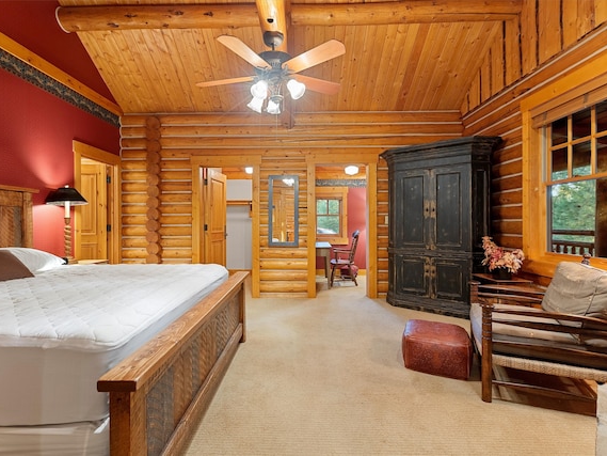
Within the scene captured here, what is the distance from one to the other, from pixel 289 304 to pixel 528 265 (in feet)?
10.1

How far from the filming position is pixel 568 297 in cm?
224

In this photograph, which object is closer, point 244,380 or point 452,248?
point 244,380

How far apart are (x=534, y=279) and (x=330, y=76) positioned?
147 inches

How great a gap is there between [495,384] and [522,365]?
0.26 meters

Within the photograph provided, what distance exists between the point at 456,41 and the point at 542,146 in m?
1.81

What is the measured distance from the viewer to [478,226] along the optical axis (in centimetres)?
404

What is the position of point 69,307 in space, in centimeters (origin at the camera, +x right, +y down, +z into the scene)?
(-115, 39, 145)

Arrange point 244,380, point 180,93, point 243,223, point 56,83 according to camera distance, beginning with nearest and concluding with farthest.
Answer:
point 244,380
point 56,83
point 180,93
point 243,223

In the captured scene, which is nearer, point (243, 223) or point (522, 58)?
point (522, 58)

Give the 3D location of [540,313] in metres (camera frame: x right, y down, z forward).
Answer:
(1.59, 0.57, 2.09)

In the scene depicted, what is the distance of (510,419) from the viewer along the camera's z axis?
6.53 ft

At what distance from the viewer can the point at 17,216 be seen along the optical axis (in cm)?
304

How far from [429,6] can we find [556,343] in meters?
3.68

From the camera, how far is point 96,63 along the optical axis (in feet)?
14.0

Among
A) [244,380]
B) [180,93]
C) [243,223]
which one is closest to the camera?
[244,380]

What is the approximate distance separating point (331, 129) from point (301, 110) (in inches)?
23.1

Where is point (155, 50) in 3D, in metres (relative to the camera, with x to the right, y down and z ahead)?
(-2.08, -2.47, 4.17)

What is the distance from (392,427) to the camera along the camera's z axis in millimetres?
1890

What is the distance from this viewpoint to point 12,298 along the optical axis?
1604 mm

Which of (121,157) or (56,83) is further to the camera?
(121,157)

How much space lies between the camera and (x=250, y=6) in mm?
3550

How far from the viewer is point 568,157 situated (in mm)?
3191
